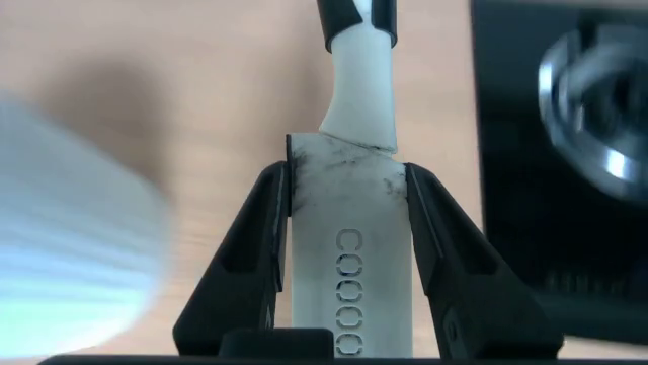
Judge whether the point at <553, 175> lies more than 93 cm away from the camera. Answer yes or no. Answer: no
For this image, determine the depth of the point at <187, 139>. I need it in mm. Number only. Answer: 397
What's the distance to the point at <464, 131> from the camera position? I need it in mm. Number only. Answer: 404
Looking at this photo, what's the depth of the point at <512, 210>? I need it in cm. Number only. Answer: 35.8
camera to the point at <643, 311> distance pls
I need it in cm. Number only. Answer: 31.4
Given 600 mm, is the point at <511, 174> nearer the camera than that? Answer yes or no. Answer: yes
